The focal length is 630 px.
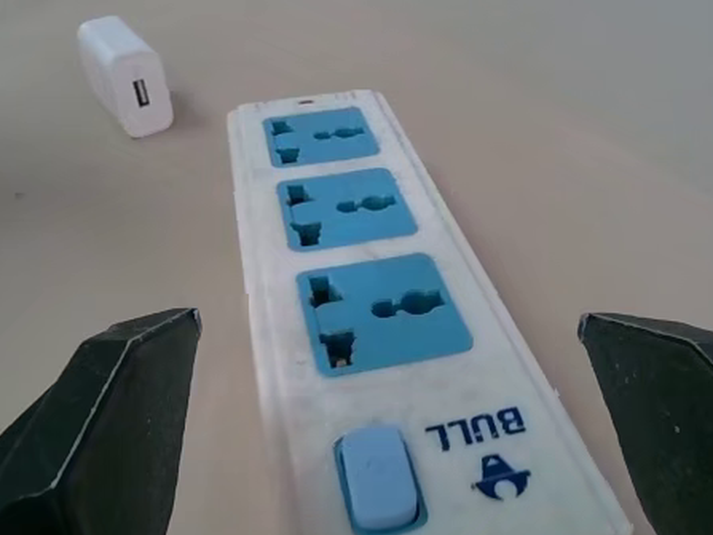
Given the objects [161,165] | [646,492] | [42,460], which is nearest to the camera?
[42,460]

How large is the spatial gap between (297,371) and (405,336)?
0.023m

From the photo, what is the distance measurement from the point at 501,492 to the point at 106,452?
0.068 m

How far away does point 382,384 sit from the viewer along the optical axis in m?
0.123

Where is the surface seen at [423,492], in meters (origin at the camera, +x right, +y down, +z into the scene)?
(0.011, 0.037, 0.105)

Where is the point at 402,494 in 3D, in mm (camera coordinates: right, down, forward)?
(7, 36, 100)

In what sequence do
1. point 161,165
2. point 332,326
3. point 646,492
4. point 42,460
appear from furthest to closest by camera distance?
point 161,165 > point 332,326 > point 646,492 > point 42,460

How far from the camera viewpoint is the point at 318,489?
101 millimetres

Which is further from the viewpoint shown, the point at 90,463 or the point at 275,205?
the point at 275,205

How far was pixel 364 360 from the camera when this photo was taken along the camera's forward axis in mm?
126

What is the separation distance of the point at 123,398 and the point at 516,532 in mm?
65

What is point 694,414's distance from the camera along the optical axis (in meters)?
0.075

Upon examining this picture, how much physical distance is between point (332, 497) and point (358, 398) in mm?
23

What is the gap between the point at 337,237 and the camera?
0.157 metres

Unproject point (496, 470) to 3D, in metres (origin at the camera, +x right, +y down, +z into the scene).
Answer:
(0.024, 0.035, 0.110)

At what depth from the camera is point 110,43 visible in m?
0.259

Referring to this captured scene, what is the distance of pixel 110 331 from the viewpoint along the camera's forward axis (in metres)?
0.083

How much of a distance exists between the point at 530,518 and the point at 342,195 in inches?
3.86

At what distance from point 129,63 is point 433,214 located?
0.159 meters

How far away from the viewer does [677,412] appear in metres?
0.079

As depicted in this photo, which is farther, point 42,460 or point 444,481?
point 444,481

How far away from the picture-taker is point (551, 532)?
0.330 ft

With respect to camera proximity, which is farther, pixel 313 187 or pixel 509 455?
pixel 313 187
